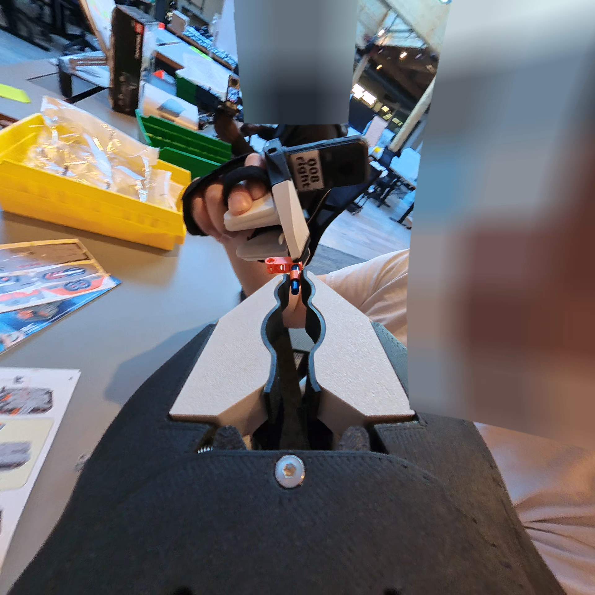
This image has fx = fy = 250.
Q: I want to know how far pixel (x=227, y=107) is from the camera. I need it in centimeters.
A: 114.7cm from the camera.
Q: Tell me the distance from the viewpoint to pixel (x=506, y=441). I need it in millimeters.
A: Depth: 241mm.
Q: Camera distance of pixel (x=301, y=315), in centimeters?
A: It's about 49.8cm away.
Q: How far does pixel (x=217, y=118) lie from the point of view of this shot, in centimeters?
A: Somewhere near 113.3cm.
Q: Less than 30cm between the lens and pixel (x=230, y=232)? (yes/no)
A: yes
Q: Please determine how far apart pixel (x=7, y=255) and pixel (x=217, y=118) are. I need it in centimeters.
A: Straight line: 106.7cm.
